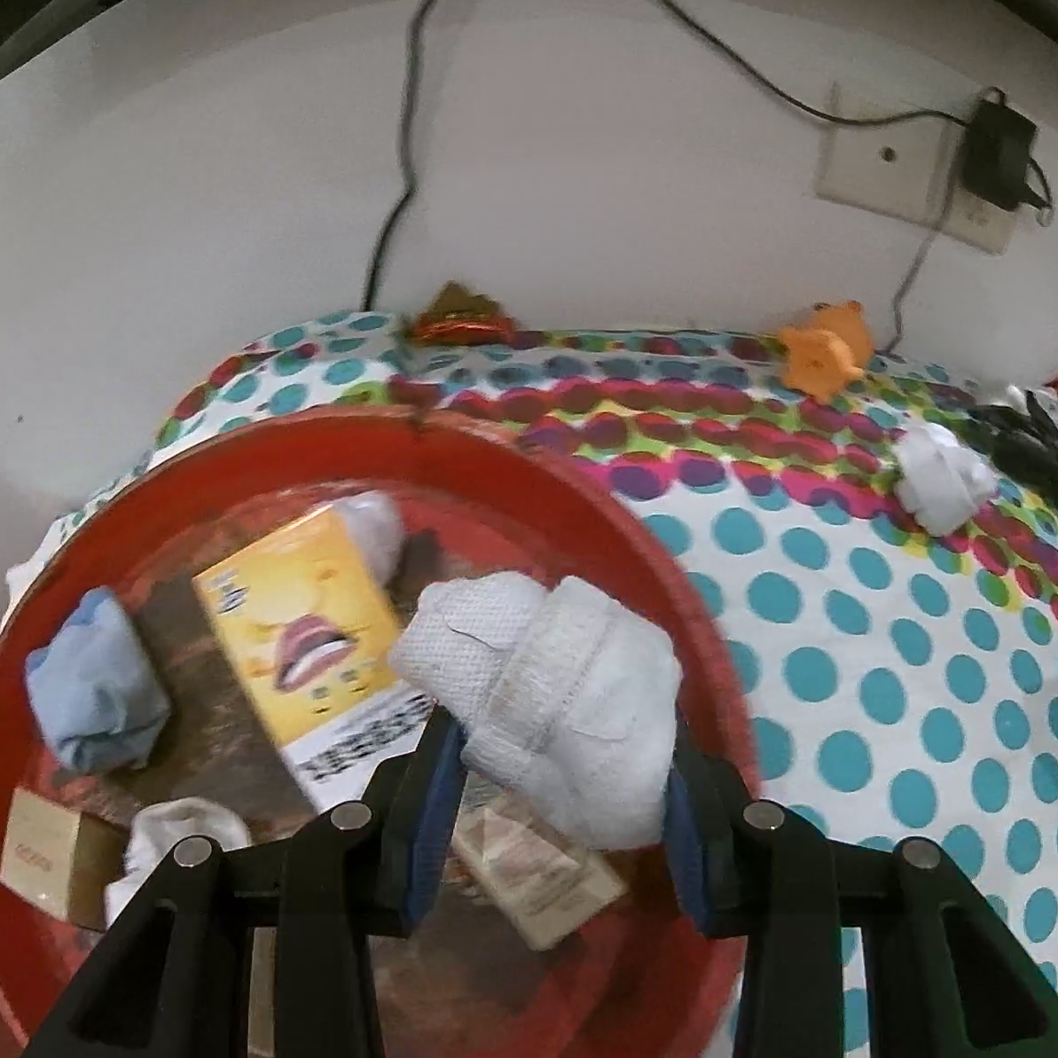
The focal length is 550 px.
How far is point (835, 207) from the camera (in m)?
0.261
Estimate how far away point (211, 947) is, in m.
0.048
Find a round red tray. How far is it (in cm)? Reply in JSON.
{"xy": [592, 1029], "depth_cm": 12.1}
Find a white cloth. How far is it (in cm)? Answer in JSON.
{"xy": [562, 689], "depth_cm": 9.8}
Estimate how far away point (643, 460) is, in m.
0.264
